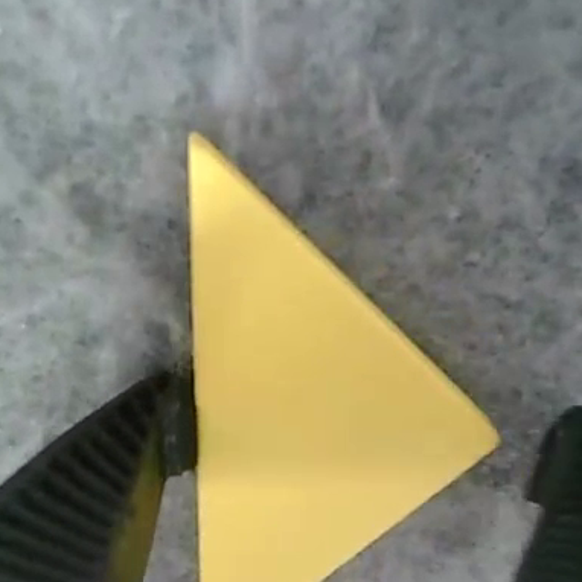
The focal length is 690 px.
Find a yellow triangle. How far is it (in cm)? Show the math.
Pixel: (331, 427)
Opposite edges: (196, 392), (453, 385)
Span in the image = √((453 − 196)² + (392 − 385)²) = 257 px
Real span ≈ 4.2 cm
Distance = focal length × real span ÷ span in the image = 690 × 4.2 ÷ 257 = 11.3 cm
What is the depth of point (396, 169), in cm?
10.3
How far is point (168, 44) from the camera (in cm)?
9.7
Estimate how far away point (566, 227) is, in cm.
10.7
